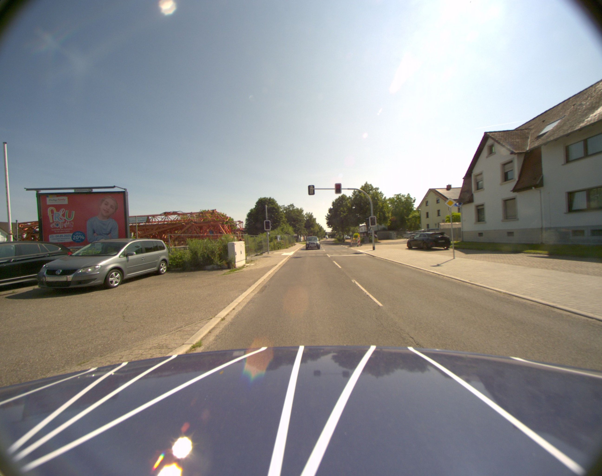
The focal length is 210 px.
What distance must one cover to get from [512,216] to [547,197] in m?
3.08

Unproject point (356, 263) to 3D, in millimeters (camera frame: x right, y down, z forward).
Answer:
(3406, 1432, 13174)

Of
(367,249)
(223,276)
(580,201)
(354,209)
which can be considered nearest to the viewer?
(223,276)

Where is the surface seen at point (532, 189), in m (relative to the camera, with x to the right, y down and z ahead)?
(16.08, -3.52, 14.73)

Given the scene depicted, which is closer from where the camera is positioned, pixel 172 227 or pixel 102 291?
pixel 102 291

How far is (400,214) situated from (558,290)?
58424 millimetres

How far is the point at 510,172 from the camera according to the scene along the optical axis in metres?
17.2

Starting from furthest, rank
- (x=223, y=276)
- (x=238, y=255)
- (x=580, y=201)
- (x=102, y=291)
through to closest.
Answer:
(x=580, y=201)
(x=238, y=255)
(x=223, y=276)
(x=102, y=291)

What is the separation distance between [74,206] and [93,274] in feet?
21.5

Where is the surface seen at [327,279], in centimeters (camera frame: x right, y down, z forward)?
(103, 154, 848)

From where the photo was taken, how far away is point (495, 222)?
1869cm

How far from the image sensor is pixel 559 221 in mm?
13533

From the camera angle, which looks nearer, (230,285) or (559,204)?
(230,285)

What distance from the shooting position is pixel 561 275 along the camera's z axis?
7262 millimetres

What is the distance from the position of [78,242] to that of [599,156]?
27.8 metres

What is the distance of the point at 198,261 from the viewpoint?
419 inches

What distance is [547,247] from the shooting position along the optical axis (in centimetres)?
1433

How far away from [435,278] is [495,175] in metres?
17.3

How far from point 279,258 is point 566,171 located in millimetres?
19388

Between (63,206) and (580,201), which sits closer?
(63,206)

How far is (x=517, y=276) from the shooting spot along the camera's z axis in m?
7.60

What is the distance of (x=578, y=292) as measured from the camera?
5.55 m

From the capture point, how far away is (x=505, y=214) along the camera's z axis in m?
17.7
